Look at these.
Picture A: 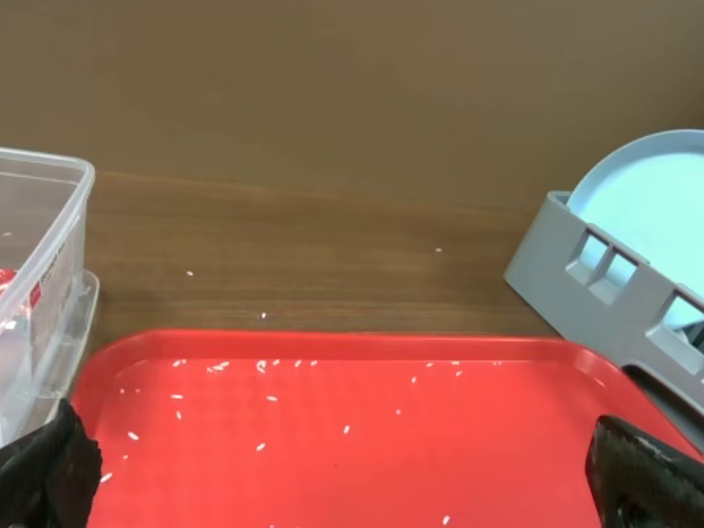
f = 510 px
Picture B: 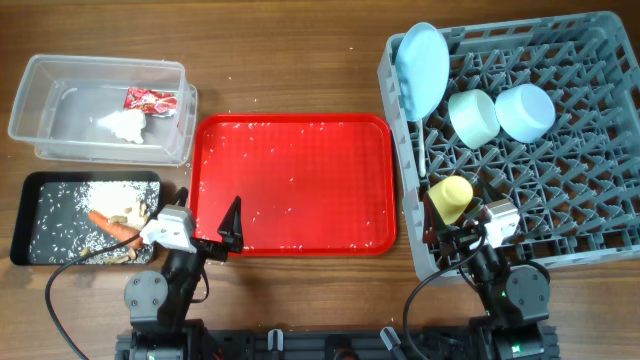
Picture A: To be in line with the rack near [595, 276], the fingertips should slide 8.7 in to the right.
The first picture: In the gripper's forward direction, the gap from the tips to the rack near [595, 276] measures 12.8 in.
